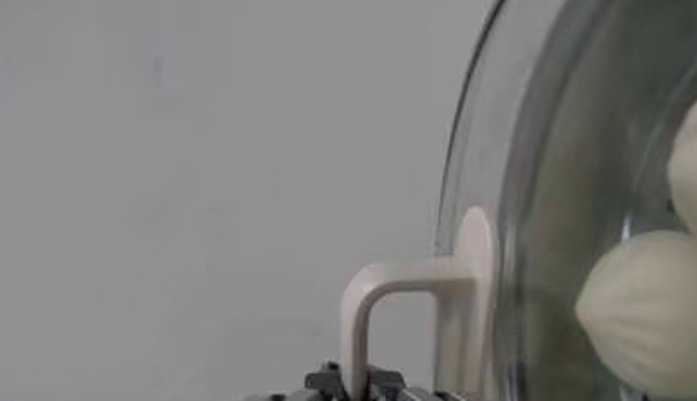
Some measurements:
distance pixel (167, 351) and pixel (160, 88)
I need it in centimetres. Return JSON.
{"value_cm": 23.0}
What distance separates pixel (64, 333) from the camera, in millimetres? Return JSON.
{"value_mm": 490}
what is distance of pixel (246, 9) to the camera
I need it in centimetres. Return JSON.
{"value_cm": 47.6}
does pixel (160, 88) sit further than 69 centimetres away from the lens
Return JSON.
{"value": false}
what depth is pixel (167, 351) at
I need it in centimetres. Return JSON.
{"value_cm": 49.2}
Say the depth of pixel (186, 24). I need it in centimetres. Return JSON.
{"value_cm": 47.6}
